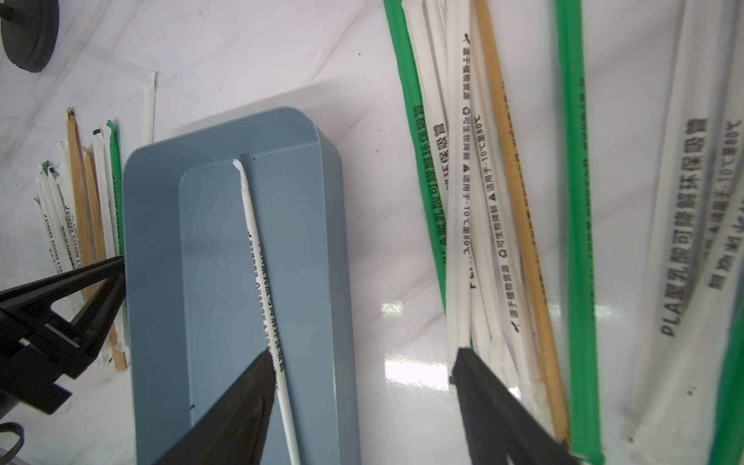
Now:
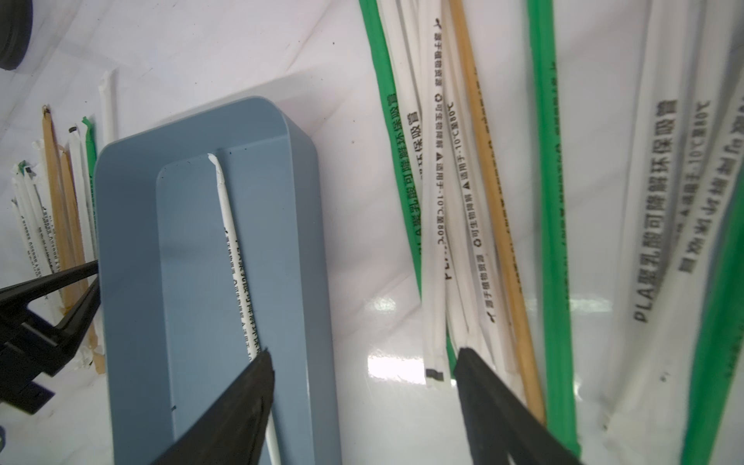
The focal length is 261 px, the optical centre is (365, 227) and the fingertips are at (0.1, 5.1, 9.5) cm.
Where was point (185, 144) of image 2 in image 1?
[210, 150]
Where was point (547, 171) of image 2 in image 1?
[575, 185]
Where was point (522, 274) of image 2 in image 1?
[547, 286]
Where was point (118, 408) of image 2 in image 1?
[141, 405]
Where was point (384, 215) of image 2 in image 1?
[407, 223]
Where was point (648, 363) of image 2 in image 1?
[674, 377]
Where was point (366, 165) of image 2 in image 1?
[390, 174]
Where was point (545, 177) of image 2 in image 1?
[572, 191]
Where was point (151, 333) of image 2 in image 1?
[172, 331]
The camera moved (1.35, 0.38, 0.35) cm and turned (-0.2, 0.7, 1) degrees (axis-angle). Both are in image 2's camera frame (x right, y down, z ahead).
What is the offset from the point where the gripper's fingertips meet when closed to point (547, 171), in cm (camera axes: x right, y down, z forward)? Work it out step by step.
Same point in image 1: (575, 185)
Lens distortion: small
With the camera's turn undone = (575, 185) rotated by (0.2, -0.7, -1) degrees = (569, 181)
Disparity in x = 569 - 547 = 22 px
Pixels from centre = 569 - 365 = 204 px
Depth = (focal length · move right - pixels from centre · move ahead) / disparity = (261 · 1.35 - 204 · 0.35) / 22 = (352.35 - 71.4) / 22 = 280.95 / 22 = 12.8 cm
Right of the camera ≈ 9.0 cm
Down from the camera ≈ -2.5 cm
Offset = (right, down, depth) - fingertips = (9.0, -2.5, 12.8) - (0.1, 5.1, 9.5) = (8.9, -7.6, 3.3) cm
Would closing now pinch that exact spot? no
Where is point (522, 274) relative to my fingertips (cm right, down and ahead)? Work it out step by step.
Same point in image 1: (547, 286)
Lens distortion: small
With the camera's turn undone = (547, 286) rotated by (0.2, -0.7, -1) degrees = (543, 281)
Disparity in x = 543 - 522 = 21 px
Pixels from centre = 543 - 365 = 178 px
Depth = (focal length · move right - pixels from centre · move ahead) / disparity = (261 · 1.35 - 178 · 0.35) / 21 = (352.35 - 62.3) / 21 = 290.05 / 21 = 13.8 cm
Right of the camera ≈ 8.3 cm
Down from the camera ≈ 2.3 cm
Offset = (right, down, depth) - fingertips = (8.3, 2.3, 13.8) - (0.1, 5.1, 9.5) = (8.2, -2.8, 4.3) cm
Would closing now pinch that exact spot? no
